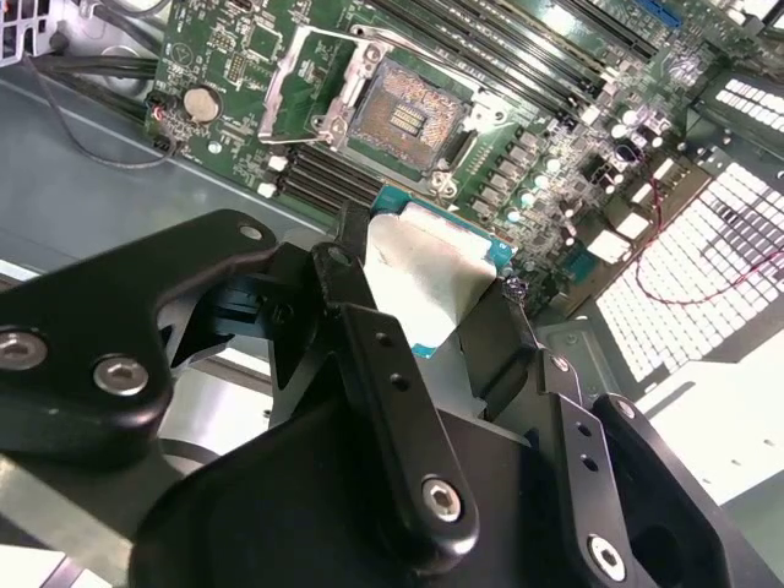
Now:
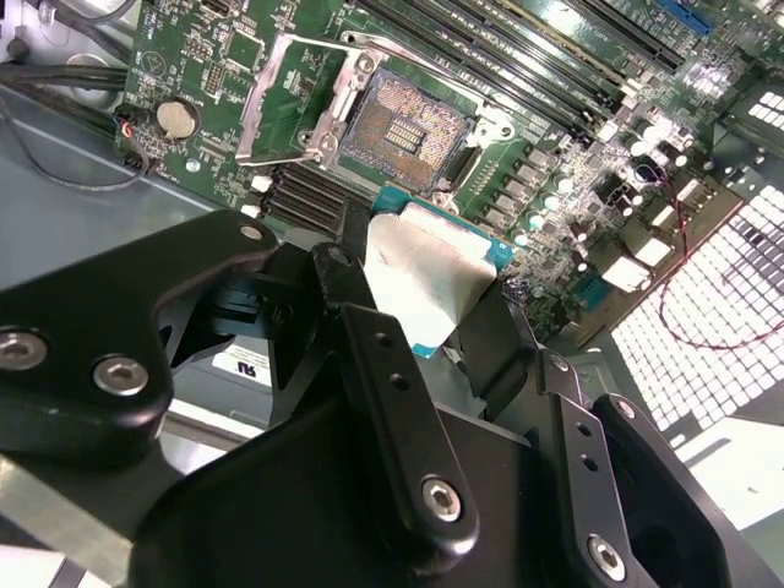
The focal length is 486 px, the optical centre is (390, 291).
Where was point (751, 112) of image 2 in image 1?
[718, 97]
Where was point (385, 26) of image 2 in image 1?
[390, 20]
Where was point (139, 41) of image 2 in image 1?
[169, 33]
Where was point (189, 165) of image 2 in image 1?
[211, 147]
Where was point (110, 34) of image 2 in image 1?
[143, 28]
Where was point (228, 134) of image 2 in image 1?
[247, 118]
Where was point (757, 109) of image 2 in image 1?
[723, 94]
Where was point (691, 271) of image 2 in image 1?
[666, 241]
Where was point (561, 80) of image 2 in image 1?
[548, 69]
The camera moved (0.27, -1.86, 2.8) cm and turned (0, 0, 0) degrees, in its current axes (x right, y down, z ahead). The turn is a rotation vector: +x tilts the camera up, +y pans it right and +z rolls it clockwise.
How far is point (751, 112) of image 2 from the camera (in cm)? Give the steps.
Same point in image 1: (718, 97)
Lens distortion: small
Without the rotation = (718, 97) rotated by (0, 0, 0) degrees = (718, 97)
Shift in x = 718 − 751 = -33 px
Pixels from centre = 718 − 390 = 328 px
Depth = (focal length × move right − pixels from centre × move ahead) ÷ shift = (486 × 0.27 − 328 × 2.8) ÷ (-33) = (131.22 − 918.4) ÷ (-33) = -787.18 ÷ (-33) = 23.9 cm
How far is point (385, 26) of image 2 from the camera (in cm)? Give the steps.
Same point in image 1: (390, 20)
Lens distortion: small
Without the rotation = (390, 20) rotated by (0, 0, 0) degrees = (390, 20)
Shift in y = 20 − 26 = -6 px, too small to triangulate
Estimated depth ≈ 23.3 cm
